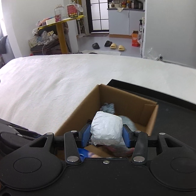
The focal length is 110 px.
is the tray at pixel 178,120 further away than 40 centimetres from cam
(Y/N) N
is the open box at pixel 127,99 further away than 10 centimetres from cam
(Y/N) Y
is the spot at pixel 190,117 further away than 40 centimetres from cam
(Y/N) N
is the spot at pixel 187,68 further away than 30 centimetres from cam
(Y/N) Y
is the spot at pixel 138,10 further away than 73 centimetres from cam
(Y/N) Y
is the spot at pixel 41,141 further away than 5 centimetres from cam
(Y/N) Y
